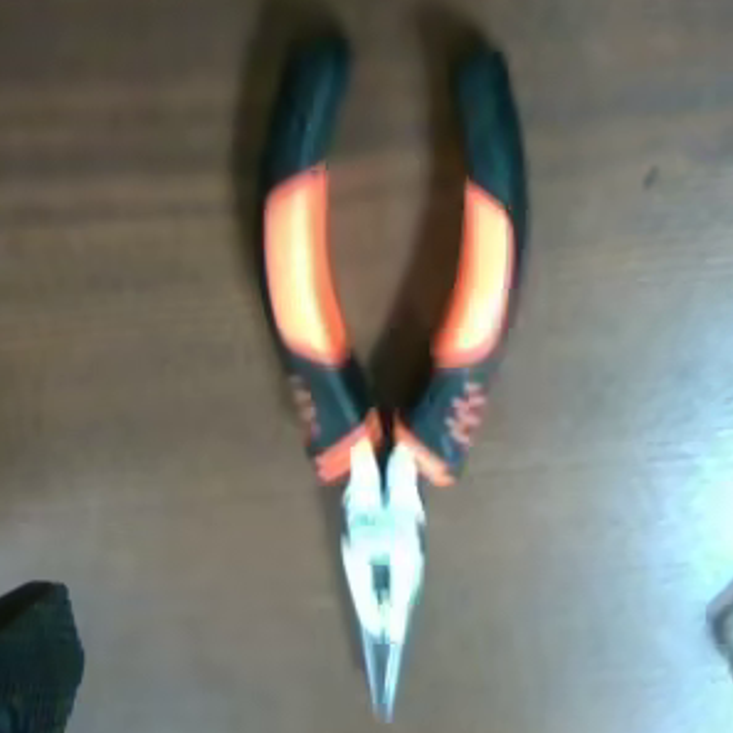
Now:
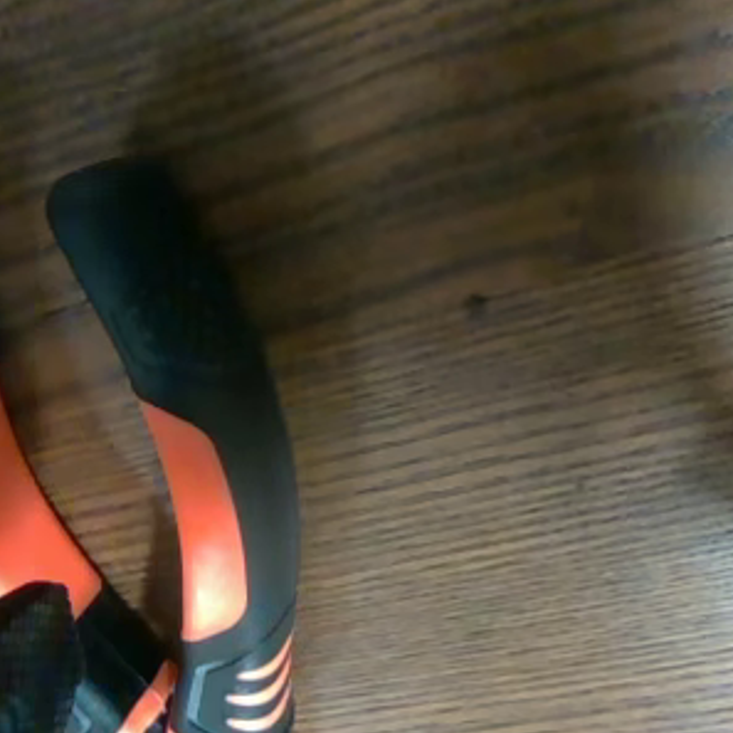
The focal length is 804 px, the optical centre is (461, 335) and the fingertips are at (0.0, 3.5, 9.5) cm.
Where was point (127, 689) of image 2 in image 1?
[363, 403]
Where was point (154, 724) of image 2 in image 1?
[377, 429]
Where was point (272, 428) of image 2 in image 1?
[524, 237]
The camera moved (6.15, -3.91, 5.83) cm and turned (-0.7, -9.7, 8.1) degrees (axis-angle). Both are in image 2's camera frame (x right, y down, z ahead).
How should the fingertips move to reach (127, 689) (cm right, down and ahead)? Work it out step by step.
In image 1: (363, 403)
Lens distortion: small
Without the rotation = (363, 403) rotated by (0.7, 9.7, -8.1) degrees = (509, 396)
Parallax in x = 509 - 127 = 382 px
Pixels from centre = 509 - 461 = 48 px
Depth = (focal length · move right - pixels from centre · move ahead) / parallax = (804 · 6.15 - 48 · 5.83) / 382 = (4944.6 - 279.84) / 382 = 4664.76 / 382 = 12.2 cm
Right of the camera = (x - centre x) · depth / focal length = (127 - 461) · 12.2 / 804 = -5.1 cm
Down from the camera = (y - centre y) · depth / focal length = (689 - 335) · 12.2 / 804 = 5.4 cm
From the fingertips = (right, down, depth) - fingertips = (-5.1, 5.4, 12.2) - (0.0, 3.5, 9.5) = (-5.1, 1.9, 2.7) cm
Between the fingers? no
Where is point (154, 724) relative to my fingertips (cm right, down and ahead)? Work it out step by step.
In image 1: (377, 429)
Lens distortion: small
Without the rotation = (377, 429) rotated by (0.7, 9.7, -8.1) degrees = (526, 420)
Parallax in x = 526 - 154 = 372 px
Pixels from centre = 526 - 461 = 65 px
Depth = (focal length · move right - pixels from centre · move ahead) / parallax = (804 · 6.15 - 65 · 5.83) / 372 = (4944.6 - 378.95) / 372 = 4565.65 / 372 = 12.3 cm
Right of the camera = (x - centre x) · depth / focal length = (154 - 461) · 12.3 / 804 = -4.7 cm
Down from the camera = (y - centre y) · depth / focal length = (724 - 335) · 12.3 / 804 = 6.0 cm
From the fingertips = (right, down, depth) - fingertips = (-4.7, 6.0, 12.3) - (0.0, 3.5, 9.5) = (-4.7, 2.5, 2.8) cm
Between the fingers? no
